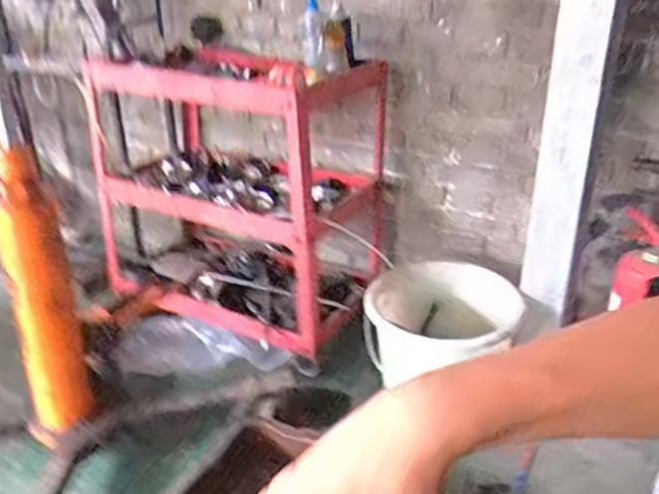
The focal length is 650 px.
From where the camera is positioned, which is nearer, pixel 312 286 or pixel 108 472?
pixel 108 472

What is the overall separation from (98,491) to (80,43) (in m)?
1.413

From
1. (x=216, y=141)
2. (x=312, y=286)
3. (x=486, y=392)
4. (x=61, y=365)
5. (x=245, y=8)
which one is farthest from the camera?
(x=216, y=141)

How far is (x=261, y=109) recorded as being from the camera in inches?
59.35

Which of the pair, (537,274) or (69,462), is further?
(537,274)

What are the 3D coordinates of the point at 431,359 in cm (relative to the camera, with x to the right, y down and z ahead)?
(22.7, 24.9, 143.4)

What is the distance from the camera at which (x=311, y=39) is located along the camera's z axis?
5.202 ft

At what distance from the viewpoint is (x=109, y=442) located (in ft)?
4.750

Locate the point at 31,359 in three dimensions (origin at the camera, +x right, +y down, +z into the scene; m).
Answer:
(-0.631, 0.237, 1.368)

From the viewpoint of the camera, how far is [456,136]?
1.852m

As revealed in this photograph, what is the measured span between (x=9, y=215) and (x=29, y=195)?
0.191ft

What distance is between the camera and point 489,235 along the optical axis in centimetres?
197.3

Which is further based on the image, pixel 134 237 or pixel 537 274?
pixel 134 237

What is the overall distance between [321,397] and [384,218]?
2.312 feet

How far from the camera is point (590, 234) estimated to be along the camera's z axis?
1.763m

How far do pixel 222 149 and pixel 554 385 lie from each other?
1906 millimetres

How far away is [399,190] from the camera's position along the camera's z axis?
1.992 meters

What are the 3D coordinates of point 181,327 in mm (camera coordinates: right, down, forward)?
(-443, 240, 1936)

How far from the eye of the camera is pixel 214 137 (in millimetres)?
2122

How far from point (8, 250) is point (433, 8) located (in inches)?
45.35

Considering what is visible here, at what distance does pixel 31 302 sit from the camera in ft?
4.322

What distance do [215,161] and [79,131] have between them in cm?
72.5

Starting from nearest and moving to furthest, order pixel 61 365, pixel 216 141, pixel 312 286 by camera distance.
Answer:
1. pixel 61 365
2. pixel 312 286
3. pixel 216 141
